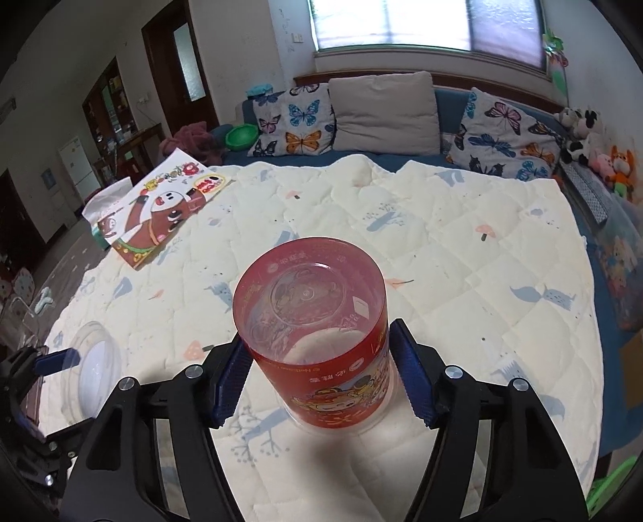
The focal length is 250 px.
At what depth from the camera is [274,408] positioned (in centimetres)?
16.0

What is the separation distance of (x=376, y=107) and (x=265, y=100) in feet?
2.47

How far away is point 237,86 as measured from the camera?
155.2 cm

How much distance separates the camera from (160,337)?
0.22 metres

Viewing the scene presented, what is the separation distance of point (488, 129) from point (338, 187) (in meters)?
1.12

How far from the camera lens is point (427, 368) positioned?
0.08m

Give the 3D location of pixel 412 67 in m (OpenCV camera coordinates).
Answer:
(0.712, -1.523, 1.438)

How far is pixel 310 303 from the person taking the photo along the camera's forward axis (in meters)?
0.08

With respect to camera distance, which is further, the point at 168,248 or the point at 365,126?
the point at 365,126

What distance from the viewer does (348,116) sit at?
1.24 metres

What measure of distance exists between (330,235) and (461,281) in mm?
155

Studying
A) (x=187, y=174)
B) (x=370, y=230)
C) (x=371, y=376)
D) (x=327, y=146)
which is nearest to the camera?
(x=371, y=376)

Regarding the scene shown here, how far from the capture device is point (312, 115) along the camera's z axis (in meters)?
1.29

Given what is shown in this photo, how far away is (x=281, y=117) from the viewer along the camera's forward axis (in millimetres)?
1337

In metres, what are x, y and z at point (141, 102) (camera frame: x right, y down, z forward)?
(-2.177, -1.877, 1.908)

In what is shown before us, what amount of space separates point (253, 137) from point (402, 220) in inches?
61.92

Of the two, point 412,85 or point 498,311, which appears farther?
point 412,85

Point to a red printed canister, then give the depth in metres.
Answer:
[318,341], 0.073 metres
